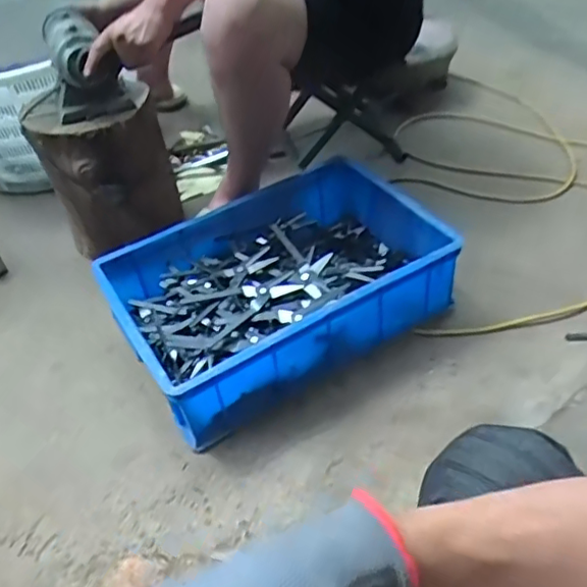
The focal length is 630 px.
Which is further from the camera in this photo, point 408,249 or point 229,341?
point 408,249

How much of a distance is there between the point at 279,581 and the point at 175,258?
2.858 ft

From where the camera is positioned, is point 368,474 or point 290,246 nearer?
point 368,474

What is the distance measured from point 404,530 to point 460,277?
2.863ft

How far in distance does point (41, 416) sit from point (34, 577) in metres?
0.243

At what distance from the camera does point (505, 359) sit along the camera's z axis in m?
0.998

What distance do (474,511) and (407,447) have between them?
623mm

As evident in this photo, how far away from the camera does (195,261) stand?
1.081 metres

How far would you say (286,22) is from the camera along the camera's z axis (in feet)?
2.955

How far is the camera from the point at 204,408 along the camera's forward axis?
88.0 cm

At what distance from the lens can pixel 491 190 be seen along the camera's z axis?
1.245 meters

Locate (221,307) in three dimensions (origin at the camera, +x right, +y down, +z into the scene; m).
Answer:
(-0.114, 0.022, 0.989)

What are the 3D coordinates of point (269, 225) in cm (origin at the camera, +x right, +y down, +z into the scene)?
(-4.3, -12.0, 111.0)

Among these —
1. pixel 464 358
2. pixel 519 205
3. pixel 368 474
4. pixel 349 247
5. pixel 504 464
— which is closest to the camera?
pixel 504 464

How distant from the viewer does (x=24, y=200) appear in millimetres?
1475

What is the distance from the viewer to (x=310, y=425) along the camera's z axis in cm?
91.4

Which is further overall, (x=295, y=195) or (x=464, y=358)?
(x=295, y=195)

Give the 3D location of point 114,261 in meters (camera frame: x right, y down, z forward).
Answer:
(-0.301, -0.054, 1.052)

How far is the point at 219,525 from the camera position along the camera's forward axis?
2.755 ft

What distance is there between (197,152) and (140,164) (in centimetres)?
36.8

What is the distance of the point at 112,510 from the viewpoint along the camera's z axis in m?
0.882

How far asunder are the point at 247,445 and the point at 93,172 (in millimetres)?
540

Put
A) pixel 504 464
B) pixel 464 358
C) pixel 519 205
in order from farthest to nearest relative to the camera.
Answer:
1. pixel 519 205
2. pixel 464 358
3. pixel 504 464
